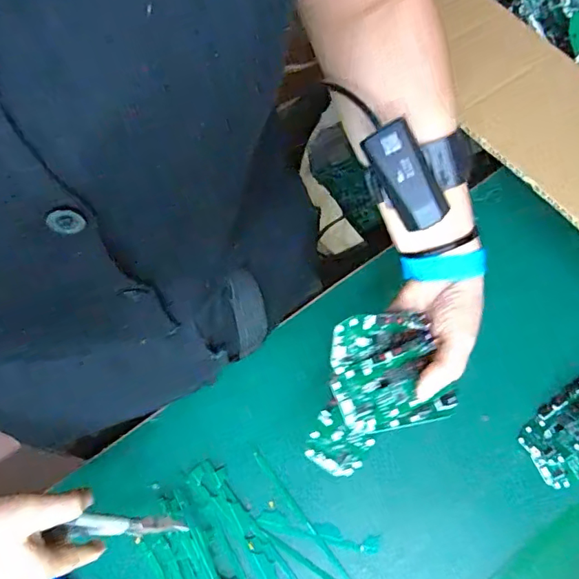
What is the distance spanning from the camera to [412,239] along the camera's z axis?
39.0cm

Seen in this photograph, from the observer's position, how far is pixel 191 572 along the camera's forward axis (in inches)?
16.66

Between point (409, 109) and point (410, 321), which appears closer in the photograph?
point (409, 109)

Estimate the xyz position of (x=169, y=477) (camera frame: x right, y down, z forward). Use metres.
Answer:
(-0.111, 0.175, 0.454)

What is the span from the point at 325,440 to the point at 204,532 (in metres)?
0.167

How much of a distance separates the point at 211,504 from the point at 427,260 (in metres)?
0.289

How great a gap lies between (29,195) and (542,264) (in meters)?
0.504

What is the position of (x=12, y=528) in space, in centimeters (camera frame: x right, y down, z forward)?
(-17.5, 15.2, 31.4)

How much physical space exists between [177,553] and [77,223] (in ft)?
1.185

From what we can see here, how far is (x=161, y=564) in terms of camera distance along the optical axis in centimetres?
42.8

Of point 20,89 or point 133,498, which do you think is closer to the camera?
point 20,89

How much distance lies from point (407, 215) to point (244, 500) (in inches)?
11.47

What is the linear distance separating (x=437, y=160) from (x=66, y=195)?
259 mm

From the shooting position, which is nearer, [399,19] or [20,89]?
[20,89]

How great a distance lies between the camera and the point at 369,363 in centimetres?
35.3

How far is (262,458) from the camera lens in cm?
45.7

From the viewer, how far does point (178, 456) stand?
0.461 m

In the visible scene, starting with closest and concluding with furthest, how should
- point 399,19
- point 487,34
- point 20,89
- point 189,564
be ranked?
point 20,89, point 399,19, point 189,564, point 487,34

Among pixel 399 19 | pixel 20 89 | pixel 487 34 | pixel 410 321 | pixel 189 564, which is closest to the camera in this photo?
pixel 20 89

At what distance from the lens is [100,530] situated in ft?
1.268

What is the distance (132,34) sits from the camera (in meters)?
0.150

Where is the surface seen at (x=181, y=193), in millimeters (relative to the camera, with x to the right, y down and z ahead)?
(-41, -36, 195)

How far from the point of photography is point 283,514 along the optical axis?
17.17 inches
